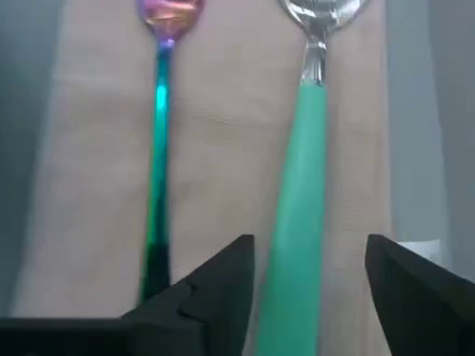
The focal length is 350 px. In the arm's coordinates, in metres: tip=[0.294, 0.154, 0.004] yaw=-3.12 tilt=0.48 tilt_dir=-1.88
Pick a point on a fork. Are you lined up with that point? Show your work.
Fork: at (159, 153)
Going straight down, the gripper lands at: (310, 247)
Gap right in the picture ≈ -0.049 m
Gap up in the picture ≈ 0.032 m
Picture right, in the arm's axes = (cos(yaw), sin(yaw)) = (cos(-3.12), sin(-3.12)) = (-1.000, -0.022)
Picture up, in the arm's axes = (-sin(yaw), cos(yaw)) = (0.022, -1.000)
Move = gap right × picture right + gap up × picture up = -0.049 × (-1.000, -0.022) + 0.032 × (0.022, -1.000) = (0.050, -0.031) m
New position = tip + move = (0.294, 0.154) + (0.050, -0.031) = (0.344, 0.123) m
Length of the move = √(0.050² + (-0.031)²) = 0.059 m
Lined up (within 0.02 m)? 0.059 ≥ 0.02, so no
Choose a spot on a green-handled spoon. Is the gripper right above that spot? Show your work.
Green-handled spoon: at (298, 196)
Going straight down, the gripper lands at: (310, 247)
Gap right in the picture ≈ -0.004 m
Gap up in the picture ≈ 0.016 m
Picture right, in the arm's axes = (cos(yaw), sin(yaw)) = (cos(-3.12), sin(-3.12)) = (-1.000, -0.022)
Picture up, in the arm's axes = (-sin(yaw), cos(yaw)) = (0.022, -1.000)
Move = gap right × picture right + gap up × picture up = -0.004 × (-1.000, -0.022) + 0.016 × (0.022, -1.000) = (0.004, -0.016) m
New position = tip + move = (0.294, 0.154) + (0.004, -0.016) = (0.298, 0.138) m
Length of the move = √(0.004² + (-0.016)²) = 0.016 m
Lined up (within 0.02 m)? 0.016 < 0.02, so yes
